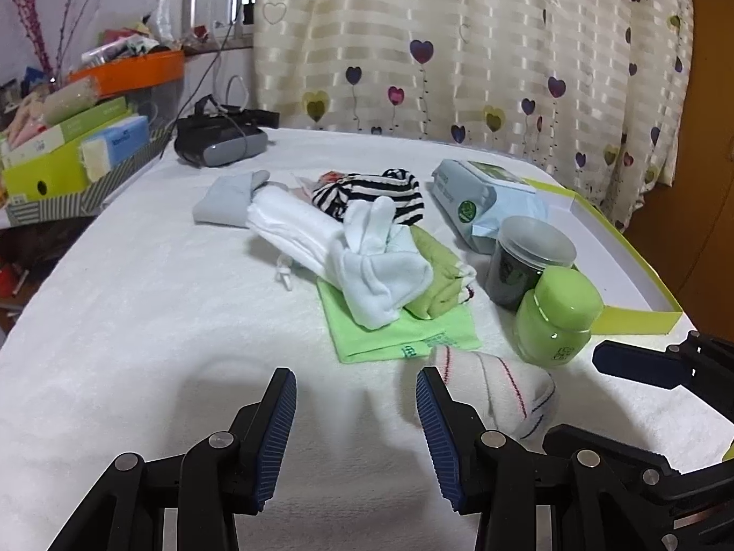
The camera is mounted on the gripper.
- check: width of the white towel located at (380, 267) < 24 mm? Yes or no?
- no
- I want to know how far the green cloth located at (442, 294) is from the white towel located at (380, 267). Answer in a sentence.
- From the green cloth located at (442, 294) to the white towel located at (380, 267) it is 60 mm.
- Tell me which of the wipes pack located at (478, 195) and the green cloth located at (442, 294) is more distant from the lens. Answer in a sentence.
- Between the green cloth located at (442, 294) and the wipes pack located at (478, 195), the one that lies farther from the camera is the wipes pack.
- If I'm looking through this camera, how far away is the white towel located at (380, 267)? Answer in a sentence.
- In this image, the depth of the white towel located at (380, 267) is roughly 193 mm.
